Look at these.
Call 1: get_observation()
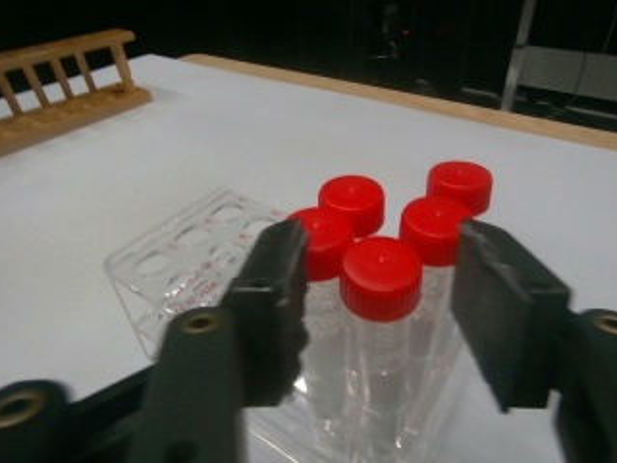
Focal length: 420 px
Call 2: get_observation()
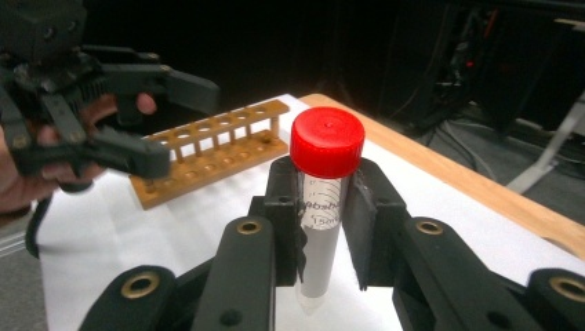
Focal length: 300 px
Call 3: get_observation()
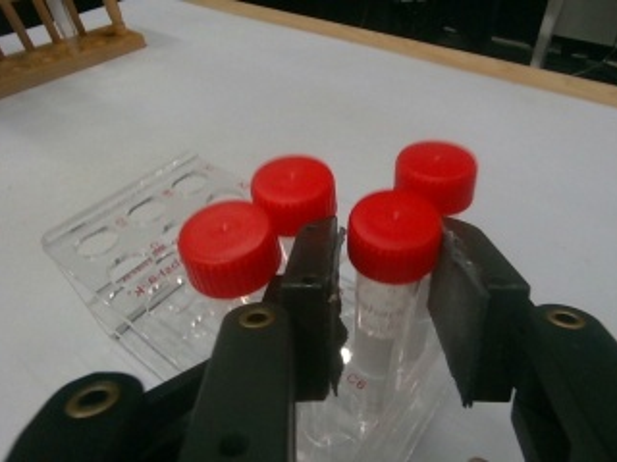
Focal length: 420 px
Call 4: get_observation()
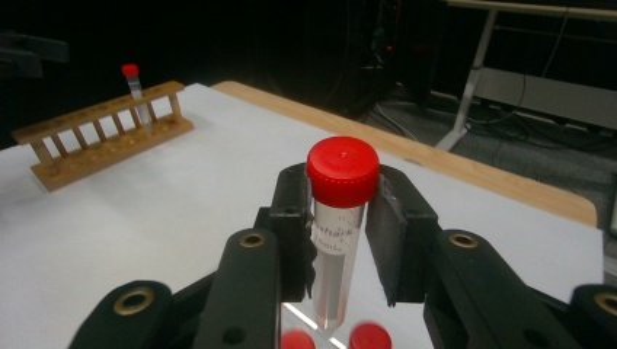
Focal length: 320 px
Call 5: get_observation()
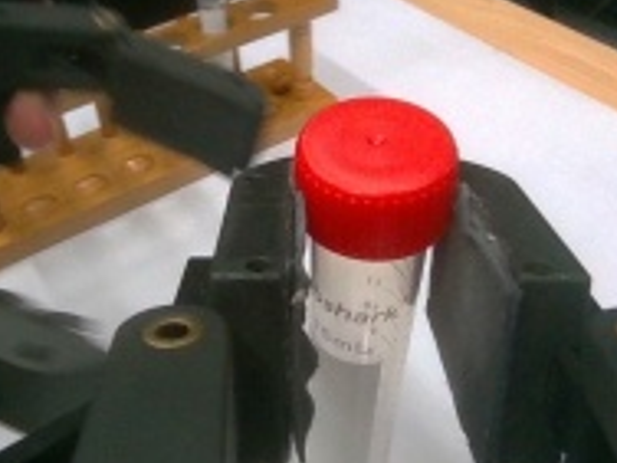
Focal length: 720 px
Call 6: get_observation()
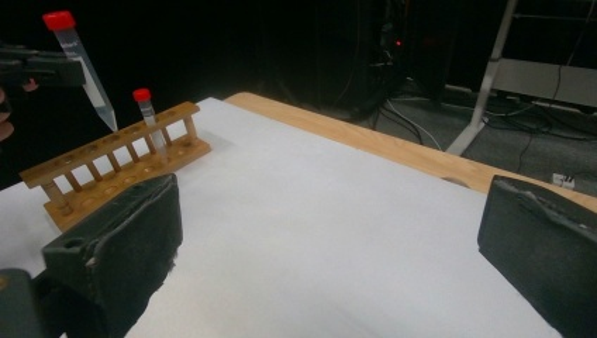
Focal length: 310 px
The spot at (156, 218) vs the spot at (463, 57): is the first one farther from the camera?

No.

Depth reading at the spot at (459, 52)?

Roughly 1.922 m.

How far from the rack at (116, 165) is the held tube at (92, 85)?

My estimate is 0.206 m.

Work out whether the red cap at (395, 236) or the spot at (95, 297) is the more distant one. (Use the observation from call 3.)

Probably the spot at (95, 297).

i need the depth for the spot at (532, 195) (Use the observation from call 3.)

Estimated at 0.282 m.

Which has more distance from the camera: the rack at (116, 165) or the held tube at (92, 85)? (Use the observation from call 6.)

The rack.

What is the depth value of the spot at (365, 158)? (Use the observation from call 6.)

I'd say 0.485 m.

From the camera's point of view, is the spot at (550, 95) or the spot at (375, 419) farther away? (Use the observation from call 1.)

The spot at (550, 95) is more distant.

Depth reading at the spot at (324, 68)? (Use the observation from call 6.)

Estimated at 1.657 m.

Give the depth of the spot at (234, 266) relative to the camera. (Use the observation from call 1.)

0.196 m from the camera.

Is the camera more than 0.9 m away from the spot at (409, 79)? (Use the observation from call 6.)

Yes.

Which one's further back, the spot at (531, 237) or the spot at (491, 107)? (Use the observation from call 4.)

The more distant is the spot at (491, 107).

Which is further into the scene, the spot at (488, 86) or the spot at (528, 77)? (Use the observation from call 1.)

Probably the spot at (488, 86).

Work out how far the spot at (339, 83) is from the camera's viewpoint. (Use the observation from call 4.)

Roughly 1.723 m.

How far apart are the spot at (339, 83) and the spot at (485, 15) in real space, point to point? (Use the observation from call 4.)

Roughly 0.950 m.

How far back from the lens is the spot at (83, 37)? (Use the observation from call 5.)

It's about 0.164 m away.

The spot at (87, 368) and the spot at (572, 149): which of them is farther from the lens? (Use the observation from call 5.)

It would be the spot at (572, 149).

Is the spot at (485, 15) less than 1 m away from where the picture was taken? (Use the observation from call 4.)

No.

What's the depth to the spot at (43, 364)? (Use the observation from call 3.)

About 0.220 m from the camera.

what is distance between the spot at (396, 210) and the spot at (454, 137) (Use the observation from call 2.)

Roughly 1.937 m in a straight line.

